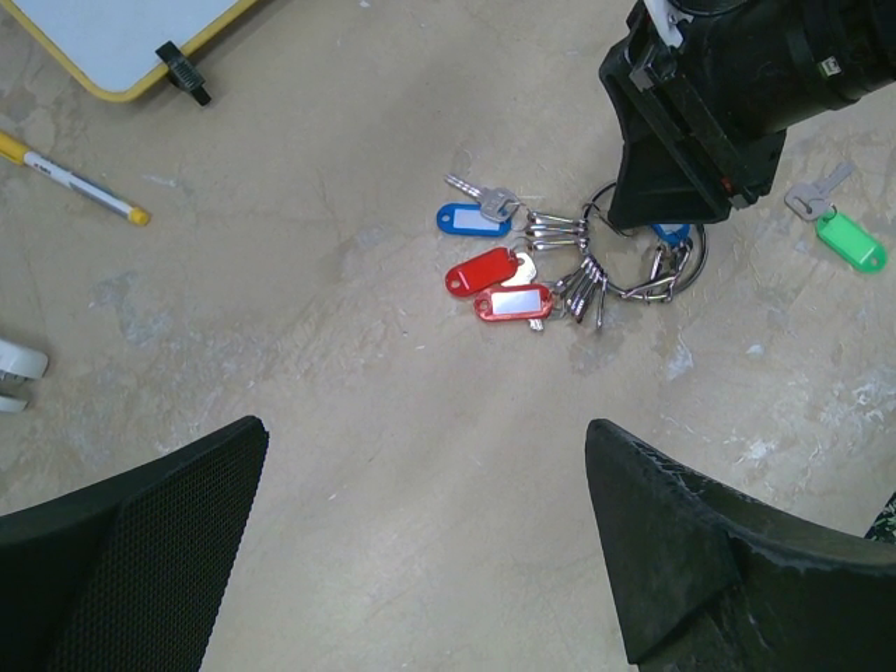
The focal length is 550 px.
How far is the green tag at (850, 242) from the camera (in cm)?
36.7
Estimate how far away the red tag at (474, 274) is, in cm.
34.5
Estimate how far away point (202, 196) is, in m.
0.375
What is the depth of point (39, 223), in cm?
37.7
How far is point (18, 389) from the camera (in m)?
0.353
